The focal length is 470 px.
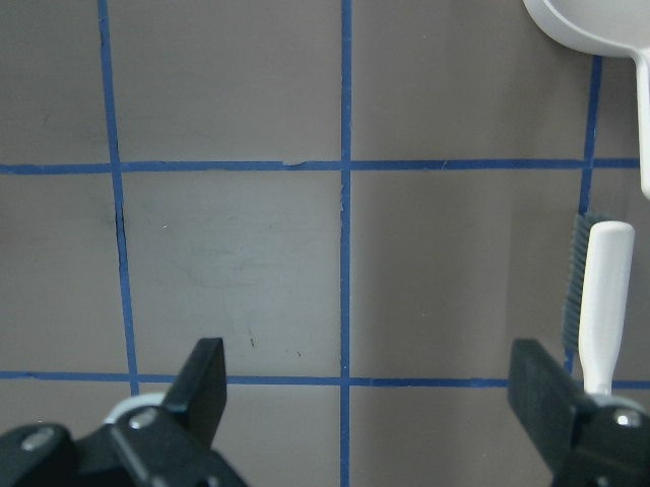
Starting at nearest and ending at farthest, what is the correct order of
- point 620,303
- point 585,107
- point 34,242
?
point 620,303 < point 585,107 < point 34,242

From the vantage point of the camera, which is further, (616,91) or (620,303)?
(616,91)

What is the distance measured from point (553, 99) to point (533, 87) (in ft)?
0.074

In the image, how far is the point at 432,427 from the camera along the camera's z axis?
0.499 m

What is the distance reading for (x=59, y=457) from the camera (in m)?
0.092

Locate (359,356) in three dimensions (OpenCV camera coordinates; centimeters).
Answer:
(3.1, 12.1, 49.5)

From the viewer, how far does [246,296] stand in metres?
0.493

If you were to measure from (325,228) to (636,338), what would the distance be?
33.8cm

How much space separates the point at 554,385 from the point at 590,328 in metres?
0.361

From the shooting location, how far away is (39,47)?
46.4 centimetres

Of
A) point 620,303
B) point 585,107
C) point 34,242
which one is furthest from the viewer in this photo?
point 34,242

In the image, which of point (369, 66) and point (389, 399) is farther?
point (389, 399)

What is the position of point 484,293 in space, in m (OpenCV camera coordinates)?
(0.159, 0.053, 0.482)

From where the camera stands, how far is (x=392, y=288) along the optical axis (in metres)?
0.486

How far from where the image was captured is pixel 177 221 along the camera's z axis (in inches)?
19.11

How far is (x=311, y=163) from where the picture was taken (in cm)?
46.9

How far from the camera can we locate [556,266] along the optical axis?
1.564 feet

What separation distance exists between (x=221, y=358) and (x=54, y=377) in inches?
18.71

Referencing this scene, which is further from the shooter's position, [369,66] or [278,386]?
[278,386]

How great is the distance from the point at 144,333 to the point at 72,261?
0.352ft

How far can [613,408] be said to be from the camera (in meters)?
0.106

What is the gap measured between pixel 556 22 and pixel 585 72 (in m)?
0.072

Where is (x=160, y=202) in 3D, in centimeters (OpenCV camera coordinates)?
(-17.3, -4.1, 48.3)
